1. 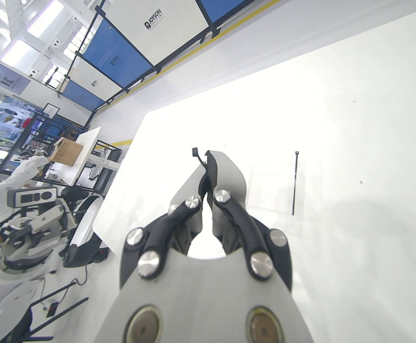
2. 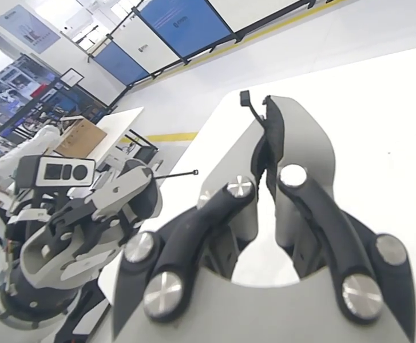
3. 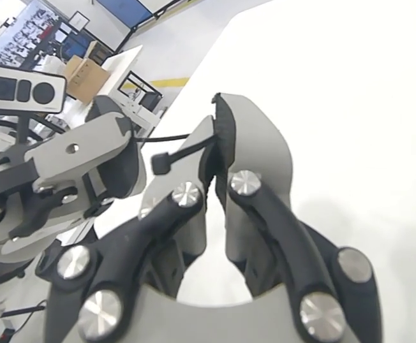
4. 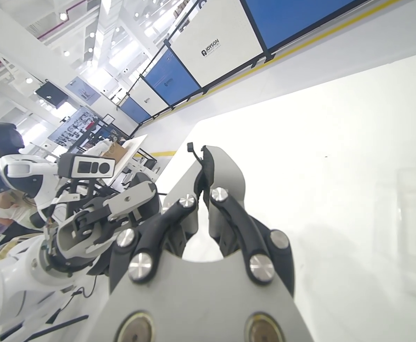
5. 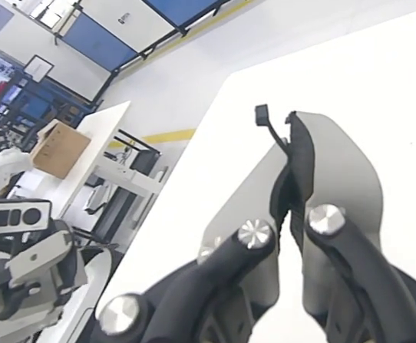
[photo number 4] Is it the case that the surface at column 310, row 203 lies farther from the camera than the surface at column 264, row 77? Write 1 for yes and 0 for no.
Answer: 0
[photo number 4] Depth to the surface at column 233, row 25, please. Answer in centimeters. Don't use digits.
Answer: one hundred eighty-seven centimetres
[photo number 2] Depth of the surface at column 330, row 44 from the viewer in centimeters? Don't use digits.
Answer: one hundred sixty-three centimetres
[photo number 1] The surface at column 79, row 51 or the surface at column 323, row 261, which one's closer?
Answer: the surface at column 323, row 261
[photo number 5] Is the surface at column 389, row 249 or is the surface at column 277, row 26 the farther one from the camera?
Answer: the surface at column 277, row 26
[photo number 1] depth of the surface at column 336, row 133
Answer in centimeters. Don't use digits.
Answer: twenty-four centimetres
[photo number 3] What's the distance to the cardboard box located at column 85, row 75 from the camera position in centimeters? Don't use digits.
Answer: one hundred fifty-eight centimetres
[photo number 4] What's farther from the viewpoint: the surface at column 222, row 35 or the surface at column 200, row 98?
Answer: the surface at column 200, row 98
